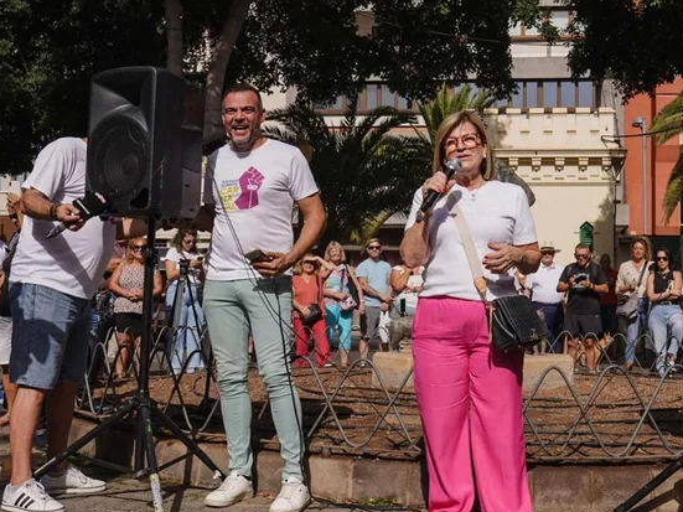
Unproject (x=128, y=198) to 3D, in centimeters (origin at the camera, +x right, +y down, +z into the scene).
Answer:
(-101, -27, 519)

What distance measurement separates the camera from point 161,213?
5.19 metres

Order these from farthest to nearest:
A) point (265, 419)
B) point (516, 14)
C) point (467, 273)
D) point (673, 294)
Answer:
1. point (516, 14)
2. point (673, 294)
3. point (265, 419)
4. point (467, 273)

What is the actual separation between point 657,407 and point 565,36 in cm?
3545

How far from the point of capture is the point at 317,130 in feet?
88.7

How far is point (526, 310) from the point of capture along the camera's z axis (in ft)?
15.8

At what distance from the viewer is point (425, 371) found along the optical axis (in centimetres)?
496

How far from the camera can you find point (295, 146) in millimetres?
5987

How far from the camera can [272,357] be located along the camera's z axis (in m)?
5.61

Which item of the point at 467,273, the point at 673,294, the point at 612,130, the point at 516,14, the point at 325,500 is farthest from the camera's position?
the point at 612,130

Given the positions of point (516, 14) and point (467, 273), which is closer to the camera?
point (467, 273)

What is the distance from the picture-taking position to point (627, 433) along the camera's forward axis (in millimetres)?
6798

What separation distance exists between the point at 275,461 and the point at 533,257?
199 cm

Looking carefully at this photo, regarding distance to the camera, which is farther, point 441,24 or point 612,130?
point 612,130

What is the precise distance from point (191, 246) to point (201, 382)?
5.33 meters

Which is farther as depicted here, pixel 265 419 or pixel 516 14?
pixel 516 14

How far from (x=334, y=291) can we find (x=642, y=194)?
28.8m

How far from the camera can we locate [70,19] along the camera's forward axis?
23267 millimetres

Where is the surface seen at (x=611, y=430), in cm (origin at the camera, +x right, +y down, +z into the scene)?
(172, 111, 689)

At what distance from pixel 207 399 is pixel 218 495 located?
1768 millimetres

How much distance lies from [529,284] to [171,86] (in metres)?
11.2

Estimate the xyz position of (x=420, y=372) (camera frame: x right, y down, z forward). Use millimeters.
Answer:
(364, 534, 4988)

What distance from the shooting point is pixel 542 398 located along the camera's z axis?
862 cm
